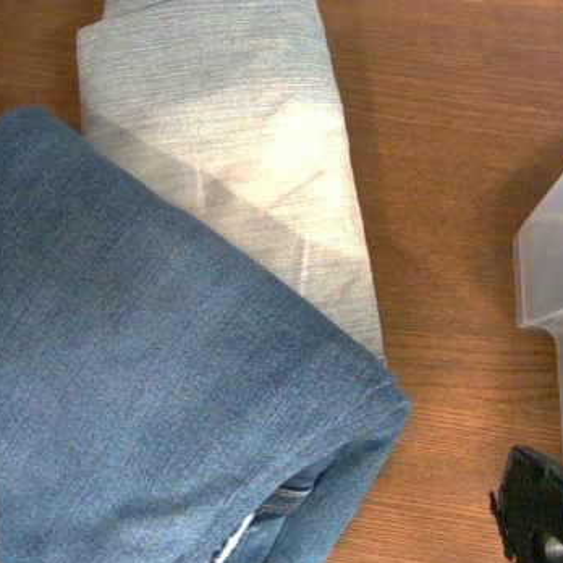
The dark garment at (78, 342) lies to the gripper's left.
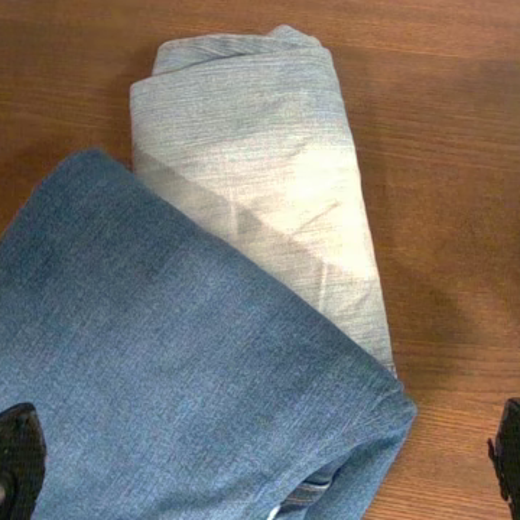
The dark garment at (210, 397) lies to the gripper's left.
